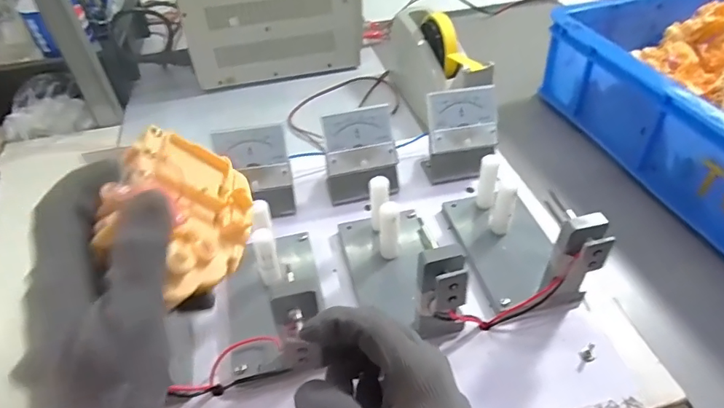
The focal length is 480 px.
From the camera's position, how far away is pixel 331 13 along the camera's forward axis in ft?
2.312

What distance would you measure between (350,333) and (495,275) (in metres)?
0.187

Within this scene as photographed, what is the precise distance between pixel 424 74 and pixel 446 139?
242mm

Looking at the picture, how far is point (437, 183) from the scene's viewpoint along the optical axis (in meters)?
0.459

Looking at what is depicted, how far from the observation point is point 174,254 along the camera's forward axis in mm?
219

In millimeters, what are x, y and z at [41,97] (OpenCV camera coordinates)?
(-422, -140, 634)

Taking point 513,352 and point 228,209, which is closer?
point 228,209

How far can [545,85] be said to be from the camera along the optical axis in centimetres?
67.4

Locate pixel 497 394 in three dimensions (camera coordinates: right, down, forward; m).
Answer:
(0.086, 0.121, 0.306)

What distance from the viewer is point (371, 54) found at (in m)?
0.805

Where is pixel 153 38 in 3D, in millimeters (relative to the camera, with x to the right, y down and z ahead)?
(-369, -293, 850)

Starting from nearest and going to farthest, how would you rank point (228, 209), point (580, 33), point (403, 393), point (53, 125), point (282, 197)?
1. point (403, 393)
2. point (228, 209)
3. point (282, 197)
4. point (580, 33)
5. point (53, 125)

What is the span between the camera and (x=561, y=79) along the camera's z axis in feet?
2.115

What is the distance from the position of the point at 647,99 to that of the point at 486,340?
36.2cm

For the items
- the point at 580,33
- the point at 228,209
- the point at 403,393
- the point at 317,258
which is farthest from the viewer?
the point at 580,33

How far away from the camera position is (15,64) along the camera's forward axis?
65.7 cm

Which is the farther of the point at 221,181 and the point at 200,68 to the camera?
the point at 200,68

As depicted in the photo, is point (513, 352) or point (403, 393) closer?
point (403, 393)

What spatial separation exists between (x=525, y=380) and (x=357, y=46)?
1.858 feet

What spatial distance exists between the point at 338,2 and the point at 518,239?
1.536 ft

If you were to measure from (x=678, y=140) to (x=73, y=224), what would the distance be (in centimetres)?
53.6

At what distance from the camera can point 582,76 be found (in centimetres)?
61.2

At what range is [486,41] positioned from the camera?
41.57 inches
